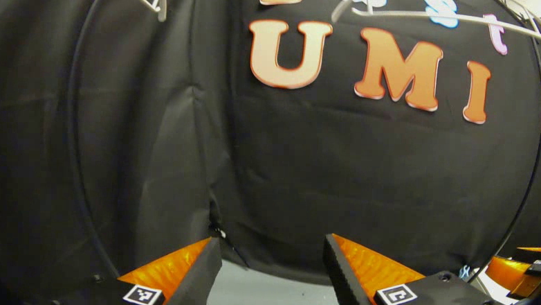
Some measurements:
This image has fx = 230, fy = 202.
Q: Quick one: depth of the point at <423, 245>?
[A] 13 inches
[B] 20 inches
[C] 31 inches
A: [C] 31 inches
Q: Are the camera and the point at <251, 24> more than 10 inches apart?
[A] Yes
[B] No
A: [A] Yes
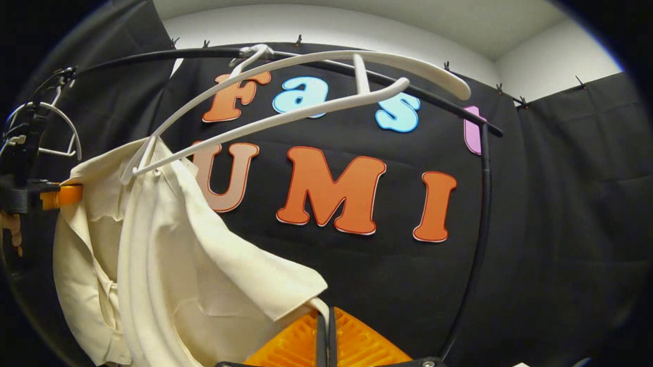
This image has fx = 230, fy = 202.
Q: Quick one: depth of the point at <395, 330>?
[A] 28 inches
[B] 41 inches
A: [A] 28 inches
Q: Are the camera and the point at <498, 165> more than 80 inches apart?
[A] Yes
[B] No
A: [B] No
